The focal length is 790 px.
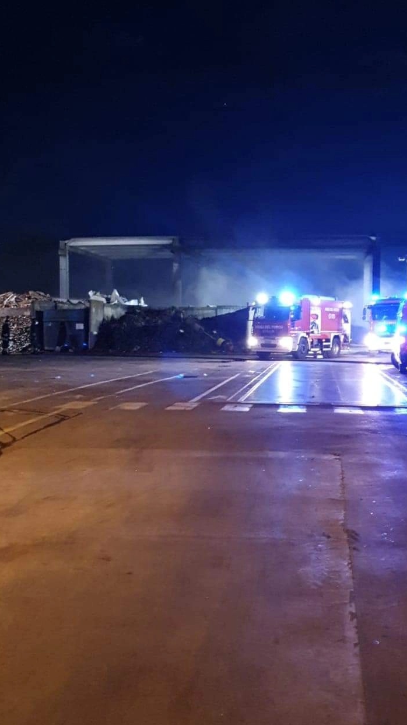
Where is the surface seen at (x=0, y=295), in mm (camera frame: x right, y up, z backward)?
(-14161, 4706, -55654)

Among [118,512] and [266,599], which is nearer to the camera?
[266,599]

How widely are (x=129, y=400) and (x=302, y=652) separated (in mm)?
13772

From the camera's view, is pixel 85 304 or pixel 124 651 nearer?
pixel 124 651

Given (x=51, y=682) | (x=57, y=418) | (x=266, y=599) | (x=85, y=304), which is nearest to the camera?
(x=51, y=682)

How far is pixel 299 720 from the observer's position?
4073mm

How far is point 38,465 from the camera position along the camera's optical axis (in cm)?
1081

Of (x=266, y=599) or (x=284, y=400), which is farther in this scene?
(x=284, y=400)

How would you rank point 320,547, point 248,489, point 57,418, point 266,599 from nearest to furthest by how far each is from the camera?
point 266,599
point 320,547
point 248,489
point 57,418

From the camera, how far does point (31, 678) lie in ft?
15.2

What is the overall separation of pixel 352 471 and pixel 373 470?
0.32m

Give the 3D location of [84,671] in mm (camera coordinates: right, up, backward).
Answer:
(-688, -1781, -4681)

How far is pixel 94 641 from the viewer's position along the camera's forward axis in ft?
16.7

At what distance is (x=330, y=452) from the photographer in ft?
38.5

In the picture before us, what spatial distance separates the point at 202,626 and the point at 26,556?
7.06ft

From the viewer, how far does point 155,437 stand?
13.1 m

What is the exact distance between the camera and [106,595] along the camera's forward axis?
5899 mm

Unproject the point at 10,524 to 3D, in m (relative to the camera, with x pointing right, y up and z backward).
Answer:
(-1.88, -1.58, -7.86)

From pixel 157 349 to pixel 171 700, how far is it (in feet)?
133

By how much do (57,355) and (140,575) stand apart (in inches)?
1441

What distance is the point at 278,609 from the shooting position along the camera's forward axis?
5610mm

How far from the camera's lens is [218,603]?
5726mm

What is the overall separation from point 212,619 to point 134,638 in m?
0.60
